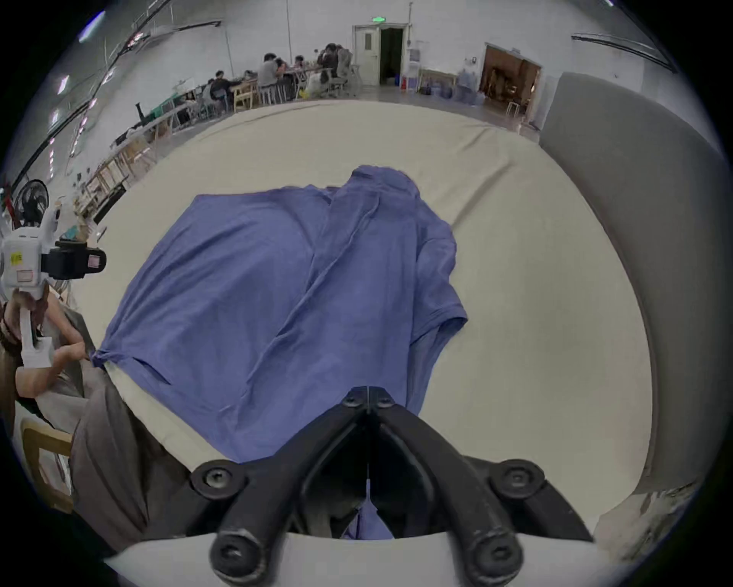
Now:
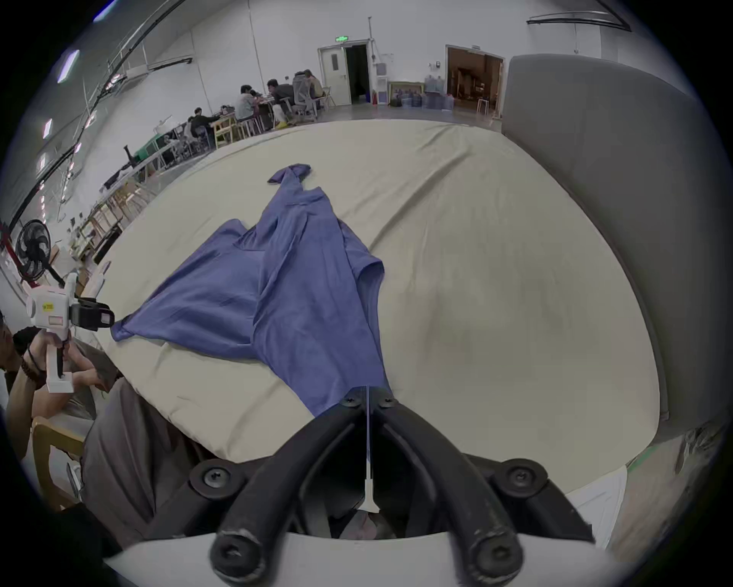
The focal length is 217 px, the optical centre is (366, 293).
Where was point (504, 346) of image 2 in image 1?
[536, 411]
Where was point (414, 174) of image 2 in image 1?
[457, 179]
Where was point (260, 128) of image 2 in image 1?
[282, 97]
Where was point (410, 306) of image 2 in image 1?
[453, 358]
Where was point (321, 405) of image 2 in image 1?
hidden
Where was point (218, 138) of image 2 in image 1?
[237, 102]
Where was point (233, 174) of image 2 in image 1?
[248, 143]
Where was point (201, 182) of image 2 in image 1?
[211, 148]
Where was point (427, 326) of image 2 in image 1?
[468, 385]
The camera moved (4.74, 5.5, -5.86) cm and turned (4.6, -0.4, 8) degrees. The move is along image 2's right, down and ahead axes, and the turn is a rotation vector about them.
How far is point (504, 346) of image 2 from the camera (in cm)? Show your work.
In image 1: (536, 411)
Lens distortion: too large to triangulate
Depth ~ 21.7 cm
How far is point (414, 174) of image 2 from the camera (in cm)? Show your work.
In image 1: (457, 179)
Lens distortion: too large to triangulate
Depth ~ 47.3 cm
